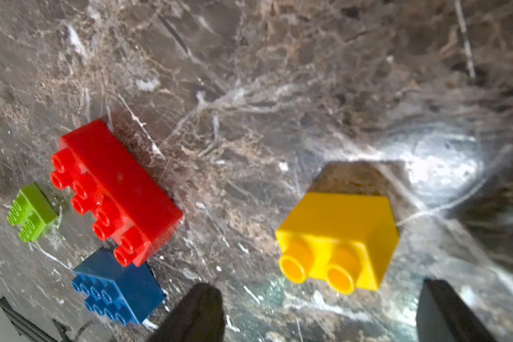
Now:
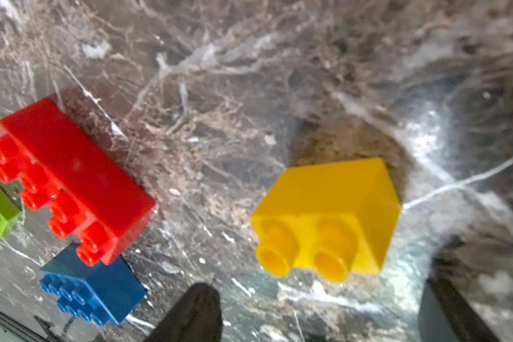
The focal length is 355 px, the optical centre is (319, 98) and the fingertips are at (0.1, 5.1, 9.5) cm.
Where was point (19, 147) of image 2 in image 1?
[75, 159]
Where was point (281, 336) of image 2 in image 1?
out of view
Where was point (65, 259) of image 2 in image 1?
[98, 260]
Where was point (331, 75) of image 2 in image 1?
[333, 119]
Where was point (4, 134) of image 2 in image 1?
[64, 147]
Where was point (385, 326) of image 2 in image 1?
[374, 334]
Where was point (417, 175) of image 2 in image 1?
[398, 202]
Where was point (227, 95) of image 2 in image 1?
[251, 128]
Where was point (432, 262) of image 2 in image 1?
[411, 276]
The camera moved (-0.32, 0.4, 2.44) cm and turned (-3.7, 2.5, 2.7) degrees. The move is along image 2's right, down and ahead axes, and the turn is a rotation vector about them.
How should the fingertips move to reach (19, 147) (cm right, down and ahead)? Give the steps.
Same point in image 1: (75, 159)
Lens distortion: small
With the camera's turn undone = (75, 159) rotated by (3.7, -2.5, -2.7) degrees = (57, 149)
Disparity in x = 57 - 19 = 38 px
Pixels from centre = 57 - 319 = -262 px
Depth = (focal length * move right - pixels from centre * move ahead) / disparity = (355 * (-0.32) - (-262) * 2.44) / 38 = (-113.6 - (-639.28)) / 38 = 525.68 / 38 = 13.8 cm
Right of the camera = (x - centre x) * depth / focal length = (19 - 319) * 13.8 / 355 = -11.7 cm
Down from the camera = (y - centre y) * depth / focal length = (147 - 98) * 13.8 / 355 = 1.9 cm
Offset = (right, down, depth) - fingertips = (-11.7, 1.9, 13.8) - (0.1, 5.1, 9.5) = (-11.8, -3.2, 4.3) cm
Between the fingers? no
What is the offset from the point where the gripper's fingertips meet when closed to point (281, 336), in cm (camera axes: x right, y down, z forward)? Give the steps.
Same point in image 1: out of view, so can't triangulate
Depth by eye: about 15.7 cm
Right of the camera: about -1.7 cm
Down from the camera: about 9.8 cm
Offset = (right, down, depth) - fingertips = (-1.7, 9.8, 15.7) - (0.1, 5.1, 9.5) = (-1.8, 4.7, 6.2) cm
Between the fingers? no
